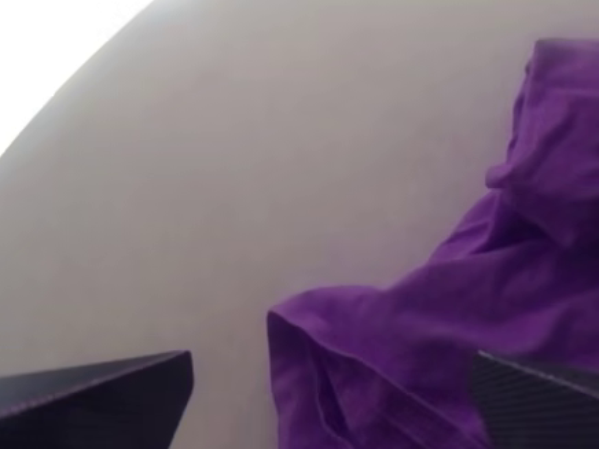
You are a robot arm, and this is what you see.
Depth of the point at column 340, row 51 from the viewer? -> 31.8 cm
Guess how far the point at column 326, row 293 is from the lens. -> 22.3 cm
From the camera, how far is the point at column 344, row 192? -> 27.7 cm
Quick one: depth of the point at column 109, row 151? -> 36.1 cm
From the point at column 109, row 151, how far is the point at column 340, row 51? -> 19.7 cm
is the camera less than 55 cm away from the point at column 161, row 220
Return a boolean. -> true
